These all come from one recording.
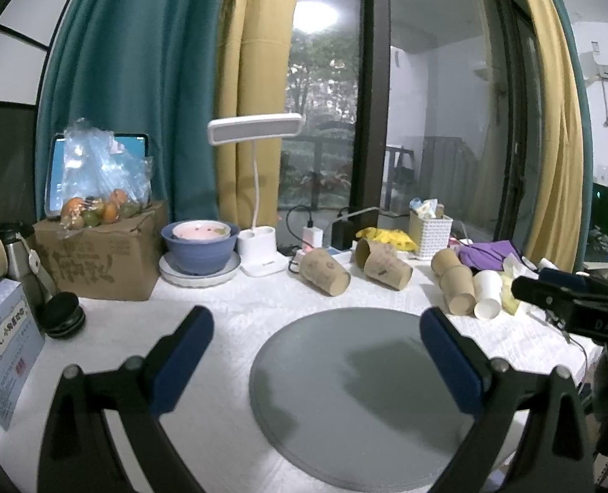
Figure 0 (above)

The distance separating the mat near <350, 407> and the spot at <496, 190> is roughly 132.6 cm.
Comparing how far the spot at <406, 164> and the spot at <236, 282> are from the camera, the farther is the spot at <406, 164>.
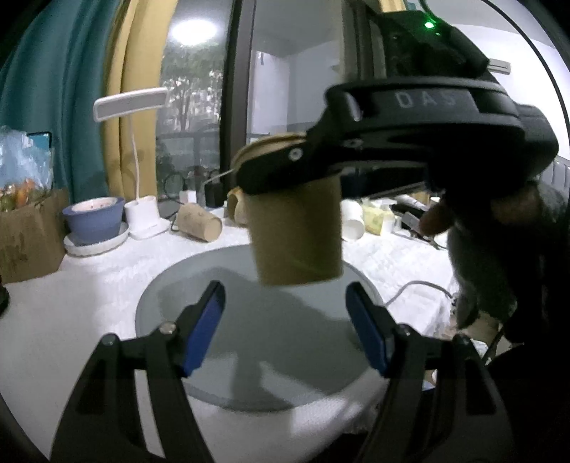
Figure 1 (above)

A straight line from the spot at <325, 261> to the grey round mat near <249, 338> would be 13.4 cm long.
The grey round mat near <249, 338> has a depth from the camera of 19.5 cm.
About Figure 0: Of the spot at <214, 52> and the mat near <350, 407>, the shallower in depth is the mat near <350, 407>.
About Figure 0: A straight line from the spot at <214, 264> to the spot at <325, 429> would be 36.5 cm long.
